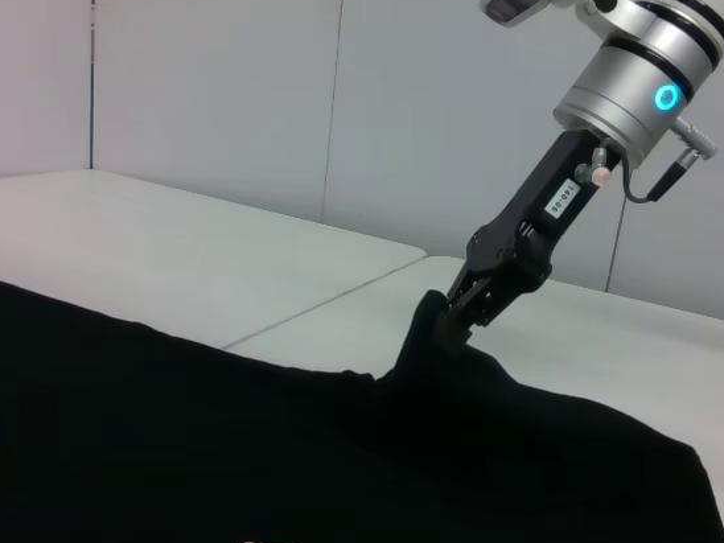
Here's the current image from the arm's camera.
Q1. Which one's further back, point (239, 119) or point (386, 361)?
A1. Farther: point (239, 119)

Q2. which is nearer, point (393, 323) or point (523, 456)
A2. I'd say point (523, 456).

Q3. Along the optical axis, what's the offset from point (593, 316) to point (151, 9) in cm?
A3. Roughly 25.3 centimeters farther from the camera.

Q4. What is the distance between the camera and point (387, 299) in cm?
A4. That's 77.8 centimeters.

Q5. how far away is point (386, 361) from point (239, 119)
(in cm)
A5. The distance is about 52.5 centimeters.

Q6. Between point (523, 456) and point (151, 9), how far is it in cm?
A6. Close to 81.7 centimeters.

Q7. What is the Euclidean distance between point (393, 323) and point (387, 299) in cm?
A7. That's roughly 6.2 centimeters.

